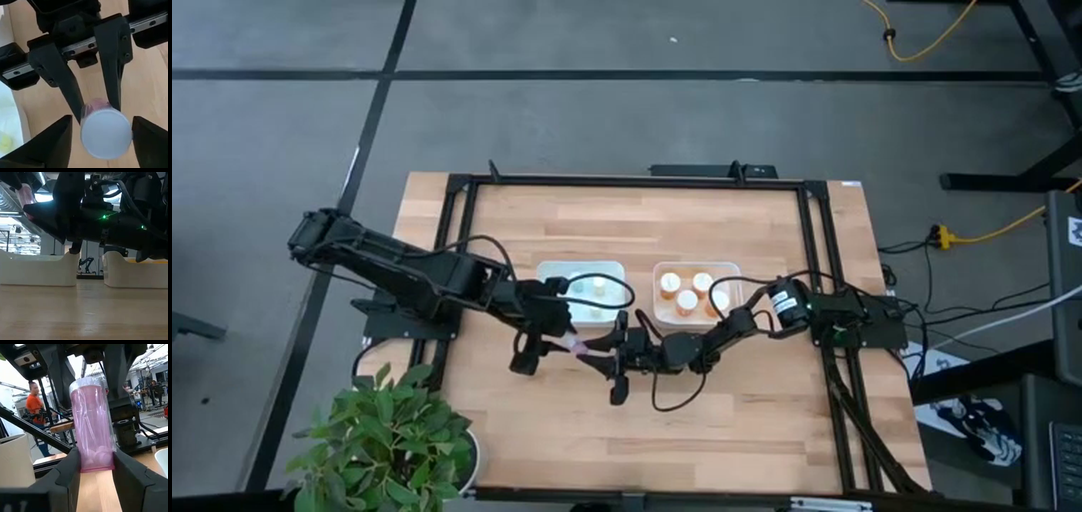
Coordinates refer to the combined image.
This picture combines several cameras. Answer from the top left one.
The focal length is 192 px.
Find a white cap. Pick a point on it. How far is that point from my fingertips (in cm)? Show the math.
Where the fingertips would meet: at (103, 125), depth ≈ 11.0 cm
White cap: at (106, 134), depth ≈ 9.6 cm
Forward = object depth − fingertip depth = 9.6 − 11.0 = -1.4 cm
Right of the fingertips ≈ 0.0 cm
Down from the fingertips ≈ 0.3 cm
Straight-line distance = √(forward² + right² + down²) = √((-1.4)² + 0.0² + 0.3²) = 1.4 cm
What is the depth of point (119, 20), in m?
0.158
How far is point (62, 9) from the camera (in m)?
0.172
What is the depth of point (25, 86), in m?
0.221
